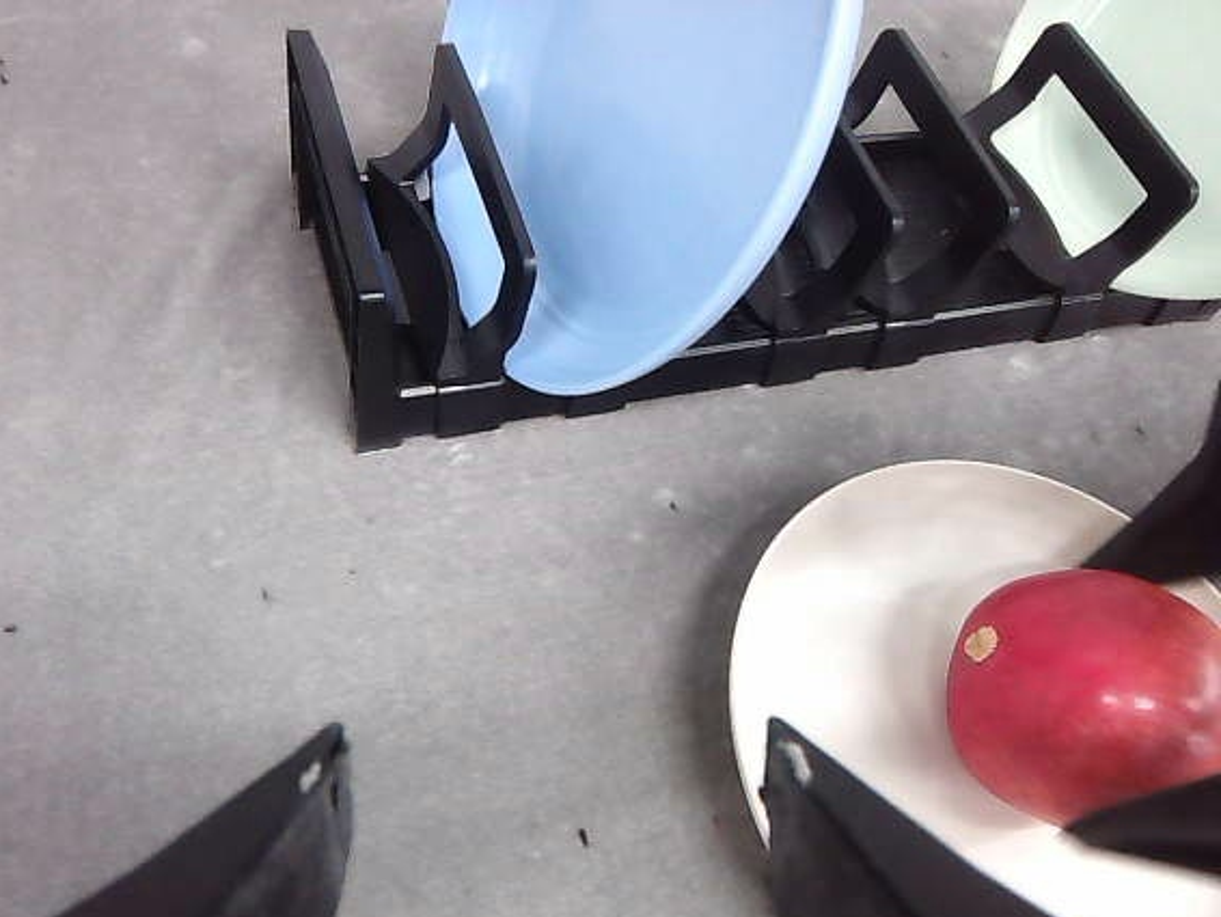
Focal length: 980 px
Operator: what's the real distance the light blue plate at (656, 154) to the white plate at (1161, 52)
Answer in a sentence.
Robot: It comes to 26.9 cm.
